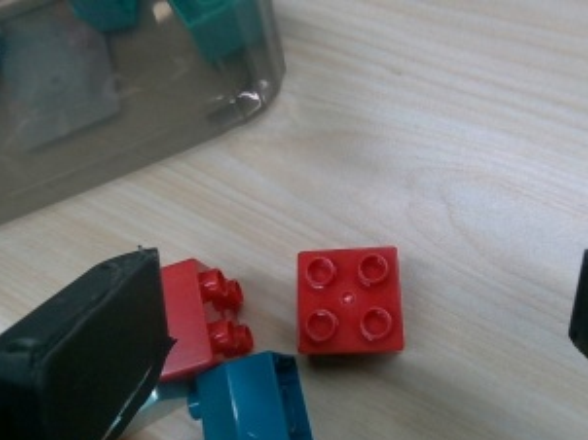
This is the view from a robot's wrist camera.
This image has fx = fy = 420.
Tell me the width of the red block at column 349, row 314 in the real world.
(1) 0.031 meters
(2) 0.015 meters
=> 1
